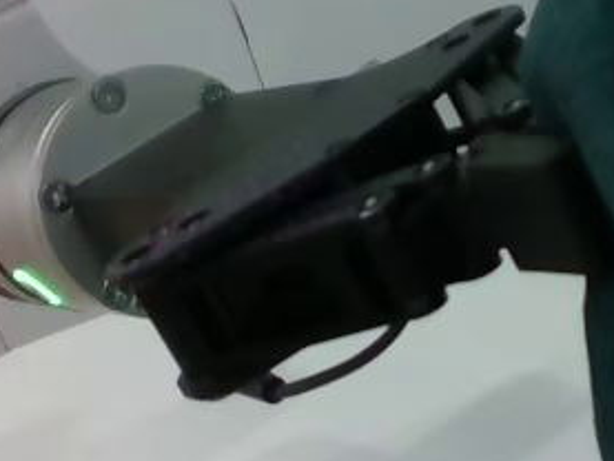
[request] Where along the depth axis is the surface at column 289, row 25, counting from the camera? Give it in cm. Answer in JSON.
[reply] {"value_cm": 135.5}
[request] Tell me whether the surface at column 32, row 411 is closer to the camera than the surface at column 200, row 3. Answer in JSON.
[reply] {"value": true}
[request] Distance from camera to the surface at column 380, row 52 minus distance to the surface at column 96, row 382: what is it? Give it in cm. Answer in JSON.
[reply] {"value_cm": 77.4}
[request] how far the surface at column 96, row 382 from the surface at column 380, row 52
Give it in cm. Answer in JSON.
[reply] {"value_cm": 82.9}
[request] Guess how far the surface at column 526, row 435 is from the lens. Give it in cm. Answer in JSON.
[reply] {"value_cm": 43.5}
